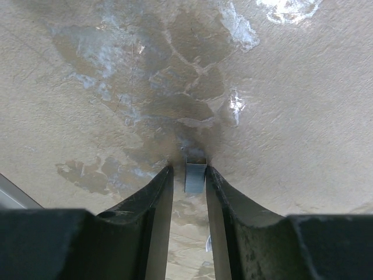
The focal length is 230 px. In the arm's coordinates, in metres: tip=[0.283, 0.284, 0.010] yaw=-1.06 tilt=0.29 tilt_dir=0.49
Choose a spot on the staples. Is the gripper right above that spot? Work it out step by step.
Staples: pixel (195, 177)
Where the gripper would land: (189, 171)
Error right in the picture ~ 0.004 m
Error up in the picture ~ -0.003 m
Picture right, in the arm's axes = (cos(yaw), sin(yaw)) = (cos(-1.06), sin(-1.06)) = (0.489, -0.872)
Picture up, in the arm's axes = (-sin(yaw), cos(yaw)) = (0.872, 0.489)
Move = error right * picture right + error up * picture up = 0.004 * (0.489, -0.872) + (-0.003) * (0.872, 0.489) = (-0.001, -0.005) m
Target = tip + move = (0.283, 0.284) + (-0.001, -0.005) = (0.282, 0.279) m
Distance to move = sqrt((-0.001)**2 + (-0.005)**2) = 0.005 m
Lined up (within 0.02 m)? 0.005 < 0.02, so yes
